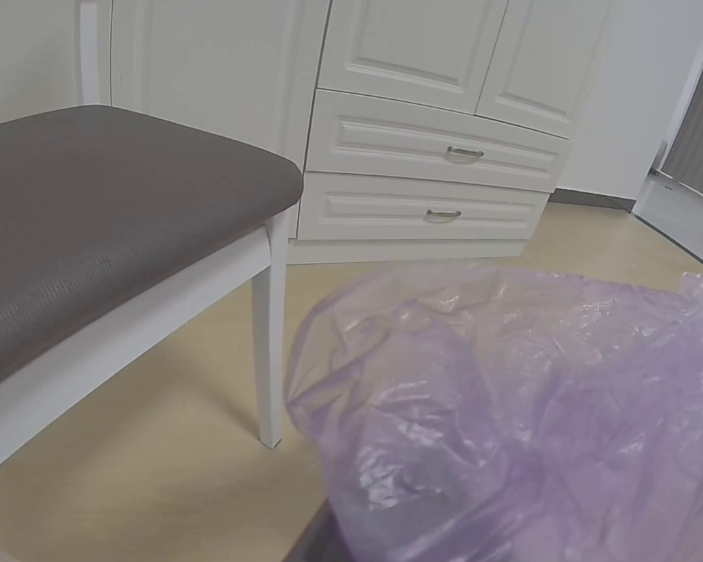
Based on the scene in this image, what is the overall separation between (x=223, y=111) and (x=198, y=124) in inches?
2.20

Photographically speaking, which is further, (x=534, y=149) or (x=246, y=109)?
(x=534, y=149)

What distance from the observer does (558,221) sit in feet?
5.153

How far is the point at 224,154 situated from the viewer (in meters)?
0.284

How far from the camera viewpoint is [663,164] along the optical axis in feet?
15.668

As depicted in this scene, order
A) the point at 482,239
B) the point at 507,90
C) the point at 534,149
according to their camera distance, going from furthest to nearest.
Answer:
the point at 482,239, the point at 534,149, the point at 507,90

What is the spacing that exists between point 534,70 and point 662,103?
1.807 m

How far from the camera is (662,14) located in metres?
1.163

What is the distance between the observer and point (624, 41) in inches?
49.14

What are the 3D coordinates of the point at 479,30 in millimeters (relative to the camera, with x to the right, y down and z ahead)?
(276, -565, 651)

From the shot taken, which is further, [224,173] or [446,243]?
[446,243]

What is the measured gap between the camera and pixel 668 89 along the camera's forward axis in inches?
59.13

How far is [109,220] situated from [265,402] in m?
0.354

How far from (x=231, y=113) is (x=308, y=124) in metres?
0.158

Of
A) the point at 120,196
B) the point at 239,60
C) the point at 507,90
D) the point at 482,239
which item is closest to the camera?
the point at 120,196

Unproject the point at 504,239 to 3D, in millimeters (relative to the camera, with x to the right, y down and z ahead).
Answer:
(501, -135, 1090)

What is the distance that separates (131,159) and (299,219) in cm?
61.4

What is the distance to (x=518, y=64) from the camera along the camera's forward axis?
72.3 cm

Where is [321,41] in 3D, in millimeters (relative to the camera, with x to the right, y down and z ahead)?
(-70, -462, 604)

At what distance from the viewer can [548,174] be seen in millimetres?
960

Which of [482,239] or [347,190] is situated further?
[482,239]

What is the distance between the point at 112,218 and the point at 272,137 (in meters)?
0.598

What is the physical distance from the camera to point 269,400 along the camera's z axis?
0.456m
